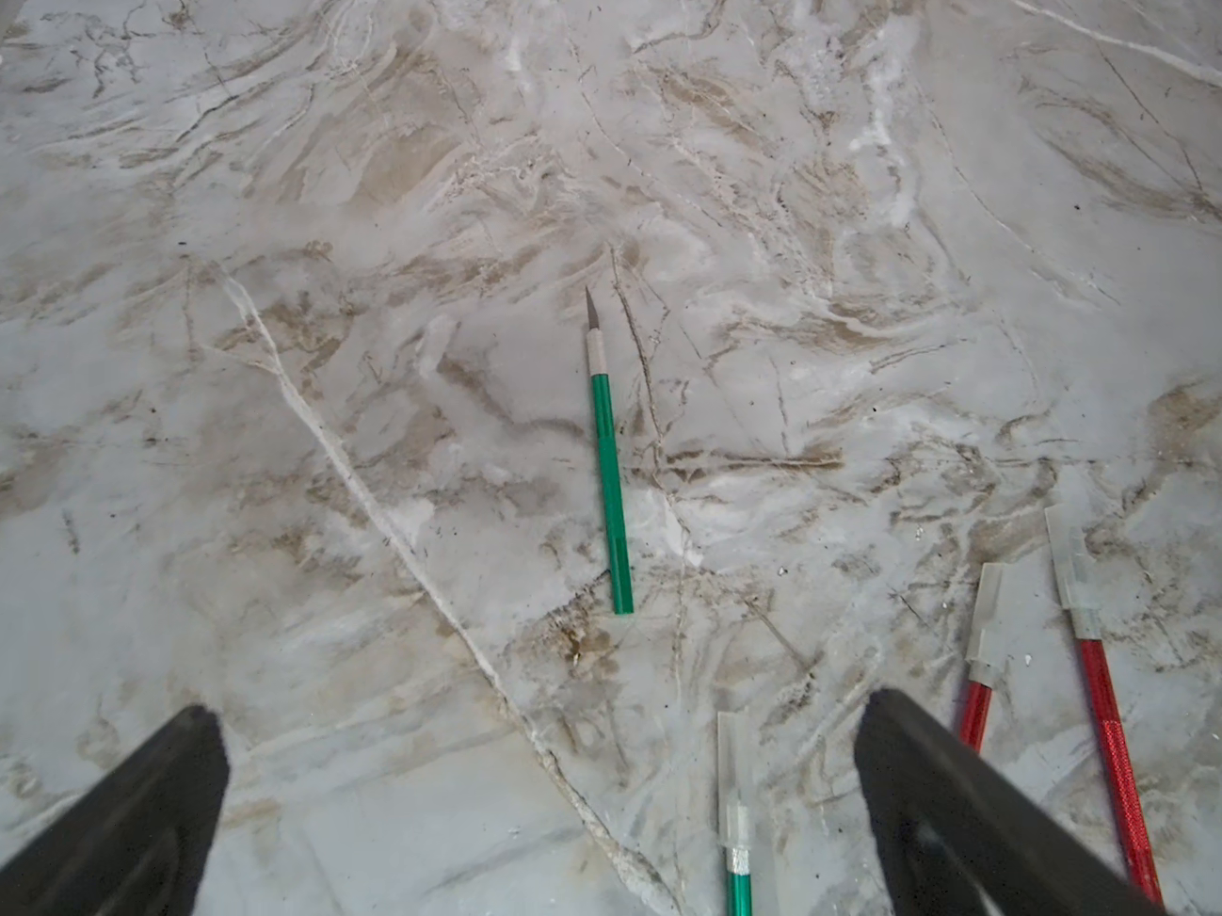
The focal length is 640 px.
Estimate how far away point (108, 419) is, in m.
0.267
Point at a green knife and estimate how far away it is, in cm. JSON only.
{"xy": [593, 338], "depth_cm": 28.6}
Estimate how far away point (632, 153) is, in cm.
32.9
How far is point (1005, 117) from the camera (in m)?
0.355
